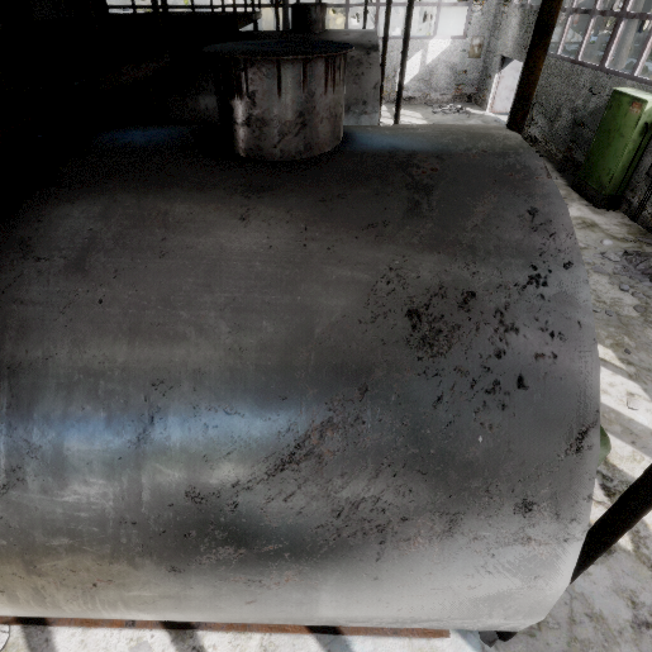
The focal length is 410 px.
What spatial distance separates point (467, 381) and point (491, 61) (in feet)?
68.5

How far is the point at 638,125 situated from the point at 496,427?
429 inches

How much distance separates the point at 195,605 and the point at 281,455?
1.09 m

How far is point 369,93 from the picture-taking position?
761cm

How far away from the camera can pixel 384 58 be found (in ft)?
31.0

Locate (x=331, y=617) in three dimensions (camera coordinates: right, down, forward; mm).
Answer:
(20, 1545, 2225)

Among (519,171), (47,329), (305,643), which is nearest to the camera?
(47,329)

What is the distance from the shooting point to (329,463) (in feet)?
5.69

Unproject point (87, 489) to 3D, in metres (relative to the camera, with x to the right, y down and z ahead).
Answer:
(-1.04, 0.71, 1.73)

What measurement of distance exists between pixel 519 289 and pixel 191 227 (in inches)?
58.5

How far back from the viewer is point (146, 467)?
1.72m

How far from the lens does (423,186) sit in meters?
1.99

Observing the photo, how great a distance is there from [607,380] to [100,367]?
21.7 feet

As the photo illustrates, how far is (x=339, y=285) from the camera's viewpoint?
1.76 meters

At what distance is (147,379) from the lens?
66.4 inches

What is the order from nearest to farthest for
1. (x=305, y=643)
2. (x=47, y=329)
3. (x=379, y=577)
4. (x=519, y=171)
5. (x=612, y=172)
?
(x=47, y=329), (x=379, y=577), (x=519, y=171), (x=305, y=643), (x=612, y=172)

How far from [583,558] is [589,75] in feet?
44.3

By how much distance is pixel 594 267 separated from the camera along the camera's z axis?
835cm

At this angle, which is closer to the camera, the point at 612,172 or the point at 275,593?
the point at 275,593

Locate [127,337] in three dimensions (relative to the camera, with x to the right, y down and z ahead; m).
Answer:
(-0.85, 0.05, 1.69)

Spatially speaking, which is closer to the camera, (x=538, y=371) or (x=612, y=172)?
(x=538, y=371)

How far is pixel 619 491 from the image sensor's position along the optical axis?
4.77 meters

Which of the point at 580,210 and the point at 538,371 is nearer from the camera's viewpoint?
the point at 538,371
